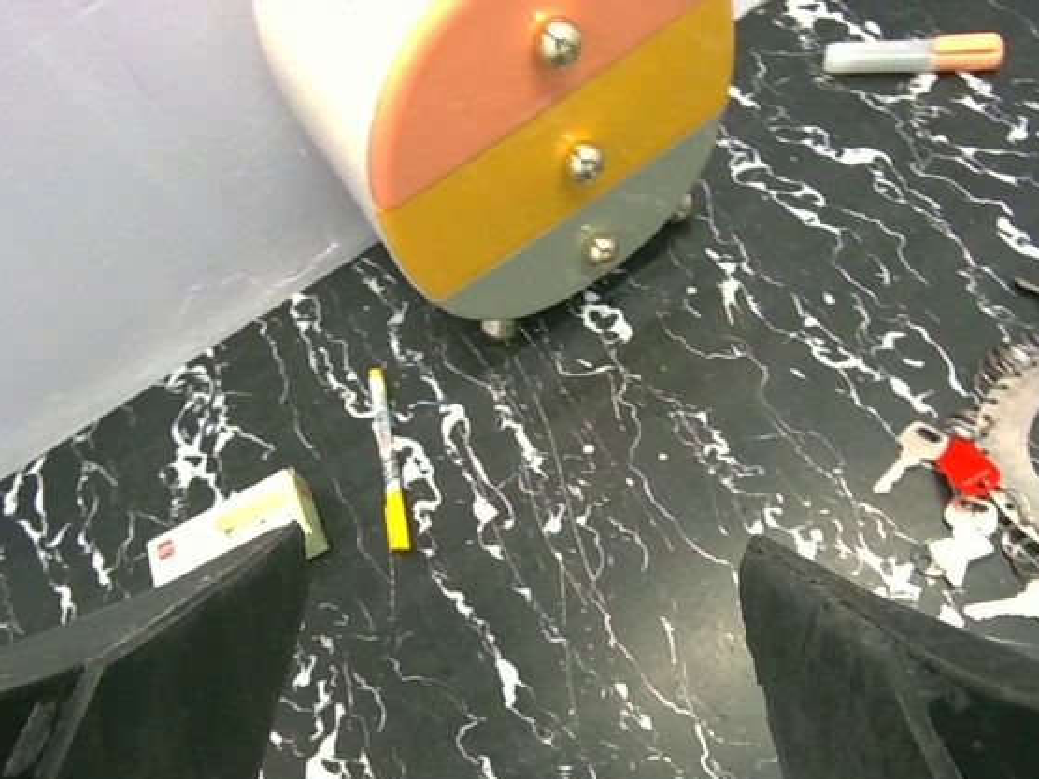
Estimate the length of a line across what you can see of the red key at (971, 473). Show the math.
True size ≈ 3.2 cm
Endpoints: (945, 450), (989, 490)
Size in pixels = √((989 - 945)² + (490 - 450)²) = 59 px
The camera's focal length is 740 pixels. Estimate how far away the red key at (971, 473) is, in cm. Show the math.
Depth = focal length · true size / size in pixels = 740 · 3.2 / 59 = 40.1 cm
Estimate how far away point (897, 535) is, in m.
0.420
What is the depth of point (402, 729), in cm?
44.5
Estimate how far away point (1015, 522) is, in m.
0.407
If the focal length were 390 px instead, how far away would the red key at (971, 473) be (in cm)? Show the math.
Depth = focal length · true size / size in pixels = 390 · 3.2 / 59 = 21.2 cm
